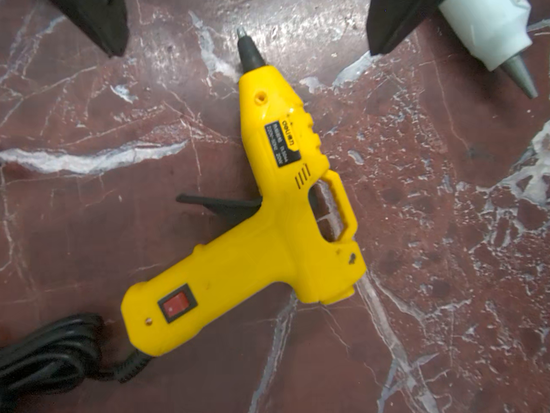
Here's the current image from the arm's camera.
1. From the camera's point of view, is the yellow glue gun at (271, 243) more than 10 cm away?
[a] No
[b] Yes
b
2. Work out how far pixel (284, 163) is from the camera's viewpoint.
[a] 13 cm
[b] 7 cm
a
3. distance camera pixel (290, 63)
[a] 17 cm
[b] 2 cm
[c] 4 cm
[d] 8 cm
a
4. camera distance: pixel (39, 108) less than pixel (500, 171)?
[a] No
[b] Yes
b
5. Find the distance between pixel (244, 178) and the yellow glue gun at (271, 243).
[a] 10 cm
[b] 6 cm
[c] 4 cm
c
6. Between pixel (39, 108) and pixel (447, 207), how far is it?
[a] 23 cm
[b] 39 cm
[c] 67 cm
a
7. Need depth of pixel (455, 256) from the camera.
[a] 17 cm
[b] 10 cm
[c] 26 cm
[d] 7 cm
a
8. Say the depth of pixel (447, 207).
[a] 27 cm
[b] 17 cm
b
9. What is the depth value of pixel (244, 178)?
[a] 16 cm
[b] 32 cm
a
